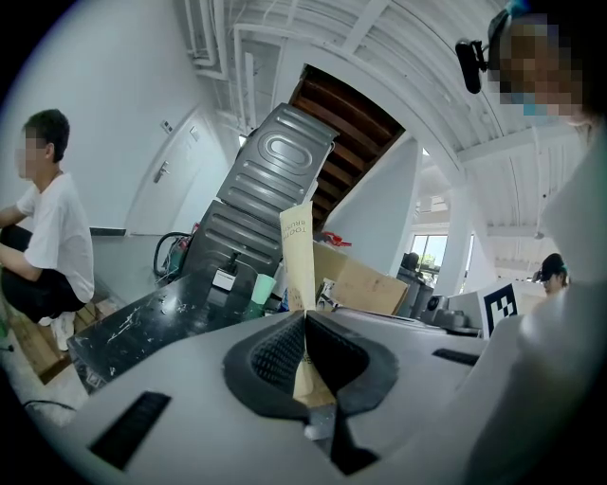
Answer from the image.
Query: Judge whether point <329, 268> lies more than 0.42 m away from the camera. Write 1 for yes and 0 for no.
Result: 1
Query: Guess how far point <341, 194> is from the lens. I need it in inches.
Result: Approximately 80 in
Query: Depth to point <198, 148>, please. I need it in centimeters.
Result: Approximately 184 cm
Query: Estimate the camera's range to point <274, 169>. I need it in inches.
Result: Approximately 31 in
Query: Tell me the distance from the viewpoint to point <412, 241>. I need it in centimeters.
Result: Approximately 363 cm
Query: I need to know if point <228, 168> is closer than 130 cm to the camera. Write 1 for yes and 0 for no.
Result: 0
